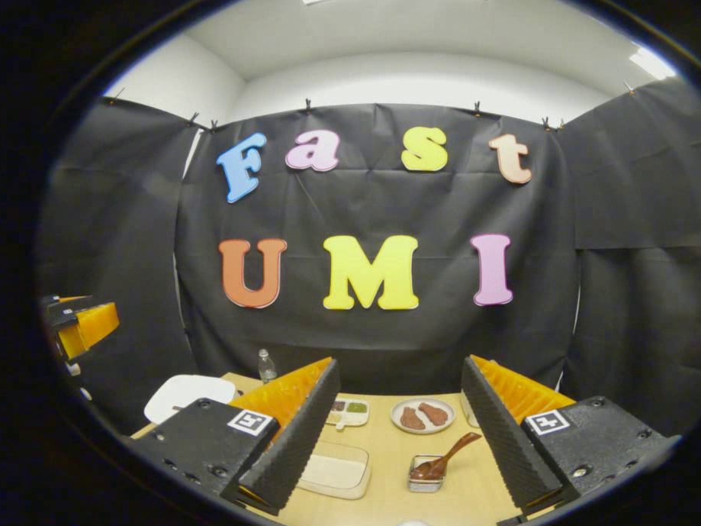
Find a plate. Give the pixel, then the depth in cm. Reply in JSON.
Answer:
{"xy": [422, 415], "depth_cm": 59.3}

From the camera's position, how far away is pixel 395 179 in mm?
921

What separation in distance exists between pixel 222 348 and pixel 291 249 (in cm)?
59.1

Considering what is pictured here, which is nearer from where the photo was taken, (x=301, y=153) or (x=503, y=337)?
(x=503, y=337)

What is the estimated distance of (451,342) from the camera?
2.707 ft

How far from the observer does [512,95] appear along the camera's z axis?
87.5 centimetres

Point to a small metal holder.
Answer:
(426, 475)

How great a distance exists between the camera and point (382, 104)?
96.3 cm

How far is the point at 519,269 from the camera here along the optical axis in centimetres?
80.6

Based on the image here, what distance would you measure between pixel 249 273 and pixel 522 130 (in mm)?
1496

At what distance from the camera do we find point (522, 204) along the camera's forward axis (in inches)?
32.11

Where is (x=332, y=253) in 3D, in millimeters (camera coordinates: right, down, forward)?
(-67, -42, 923)

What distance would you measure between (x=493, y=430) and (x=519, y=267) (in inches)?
37.77

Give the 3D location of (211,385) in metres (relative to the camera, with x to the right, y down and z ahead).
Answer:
(-0.411, 0.370, 0.521)

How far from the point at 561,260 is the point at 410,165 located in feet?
2.630

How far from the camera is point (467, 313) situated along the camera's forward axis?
82.3cm

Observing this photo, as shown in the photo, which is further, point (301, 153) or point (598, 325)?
point (301, 153)

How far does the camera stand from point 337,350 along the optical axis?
34.70 inches
